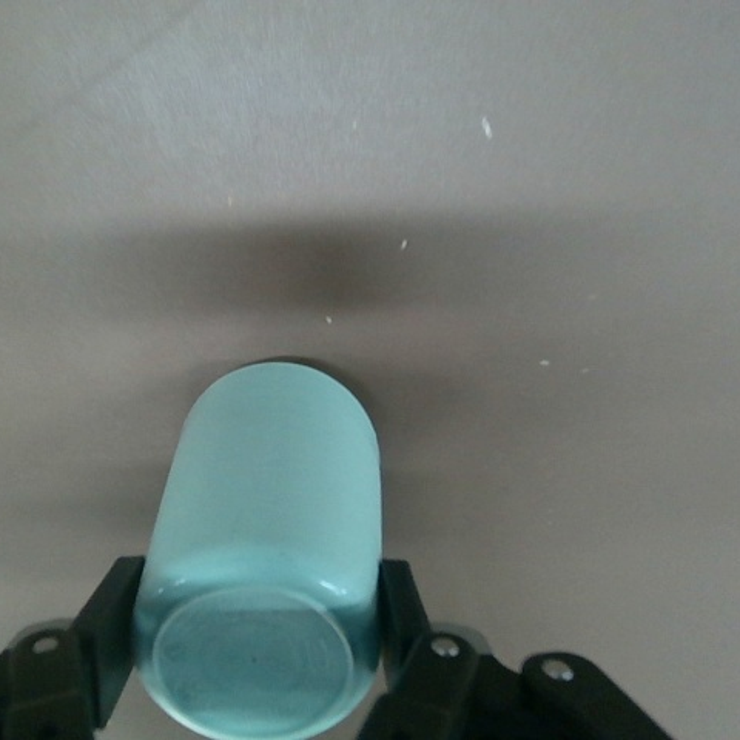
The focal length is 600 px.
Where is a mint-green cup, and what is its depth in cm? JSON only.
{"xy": [256, 612], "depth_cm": 12.5}
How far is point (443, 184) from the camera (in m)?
0.19
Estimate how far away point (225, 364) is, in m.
0.21
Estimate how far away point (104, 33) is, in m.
0.18
